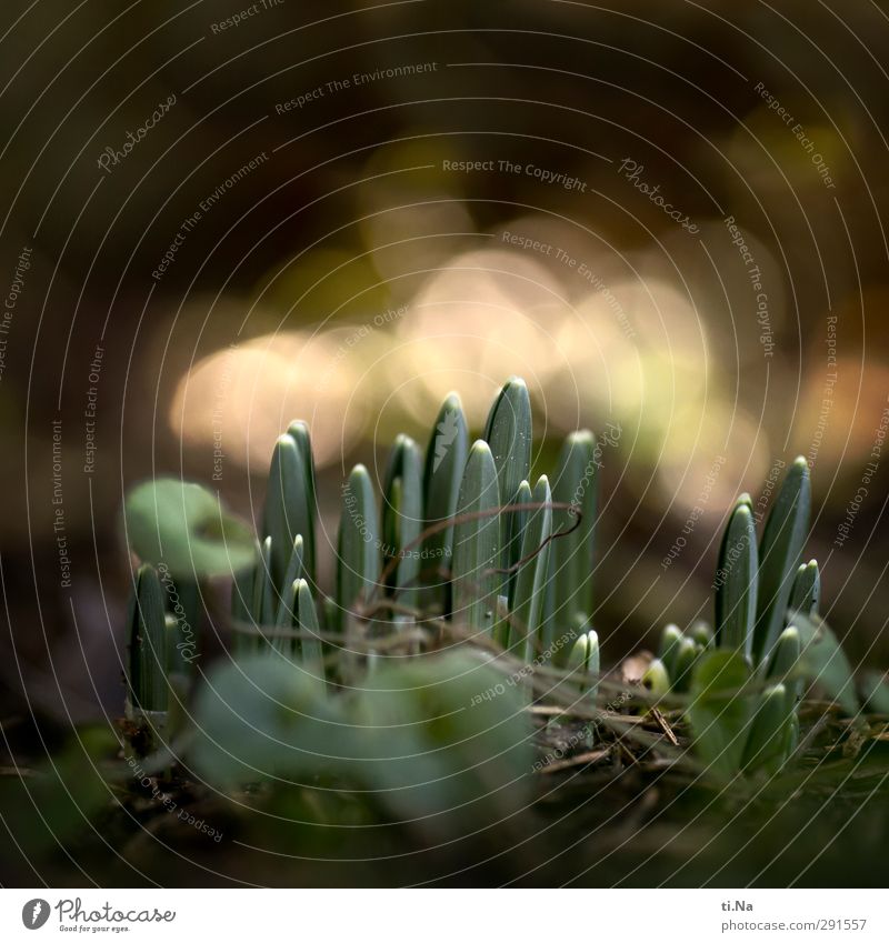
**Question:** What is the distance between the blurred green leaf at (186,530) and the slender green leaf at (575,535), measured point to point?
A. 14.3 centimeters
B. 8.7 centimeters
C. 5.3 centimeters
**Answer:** B. 8.7 centimeters

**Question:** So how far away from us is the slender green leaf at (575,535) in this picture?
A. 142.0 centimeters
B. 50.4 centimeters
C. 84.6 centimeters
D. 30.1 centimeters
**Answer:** D. 30.1 centimeters

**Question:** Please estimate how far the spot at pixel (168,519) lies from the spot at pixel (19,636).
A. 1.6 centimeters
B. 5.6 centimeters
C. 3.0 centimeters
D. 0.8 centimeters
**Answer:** B. 5.6 centimeters

